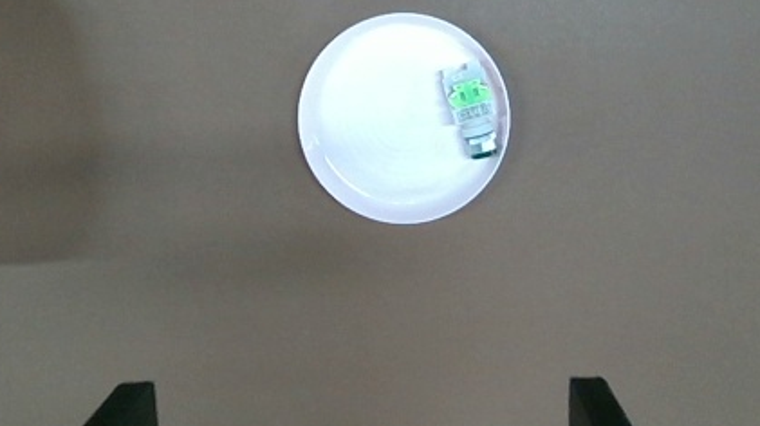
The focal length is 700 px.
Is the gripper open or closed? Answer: Open
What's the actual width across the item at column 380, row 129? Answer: 0.184 m.
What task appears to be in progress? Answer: The gripper appears to be either about to pick up a small item from a round plate or finished placing it there.
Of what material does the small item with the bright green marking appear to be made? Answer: Apparently plastic
